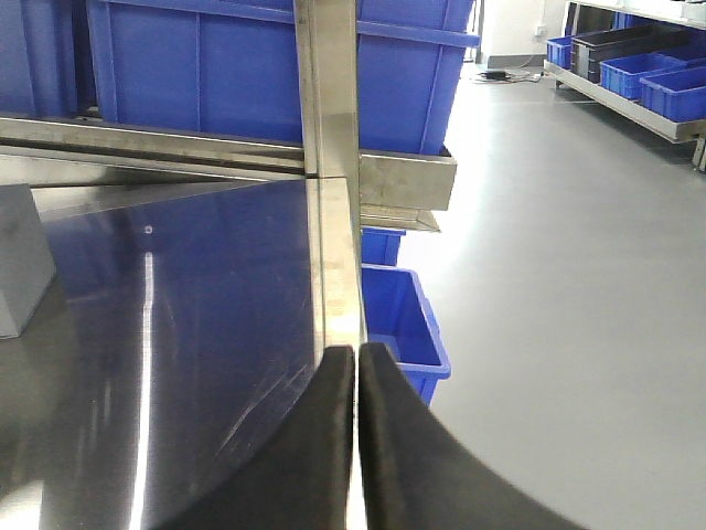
Seen from the camera, the point at 50,184 lies at a depth of 25in.
The front-to-back separation from the point at 83,353 back to the point at 499,459 is 35in.
The point at 51,88 has a depth from the camera of 27in.
The range from the camera to the point at 199,289 is 17in.
